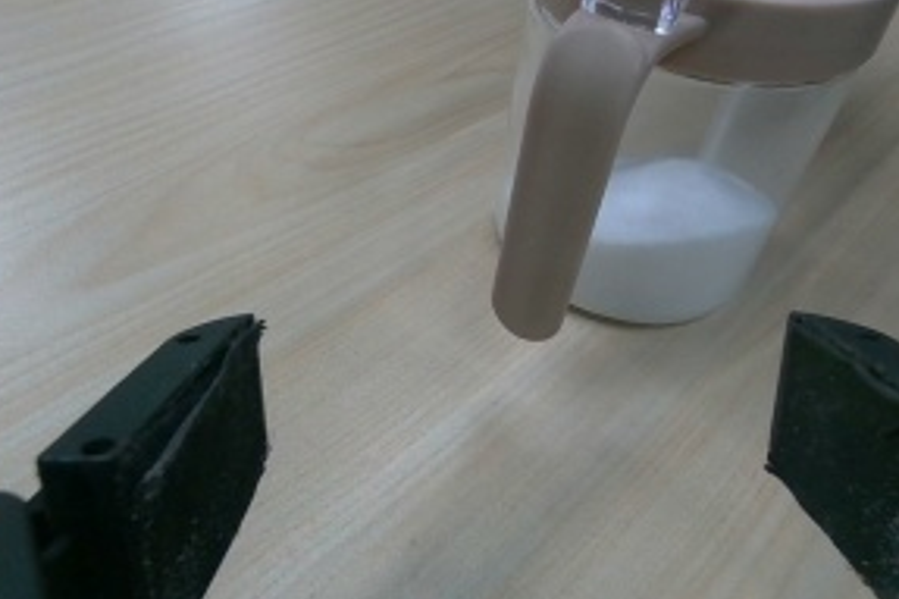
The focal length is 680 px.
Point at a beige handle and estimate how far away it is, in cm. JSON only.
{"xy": [602, 54], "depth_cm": 11.6}
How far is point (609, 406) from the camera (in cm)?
17.3
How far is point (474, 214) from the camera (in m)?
0.22
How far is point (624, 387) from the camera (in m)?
0.18
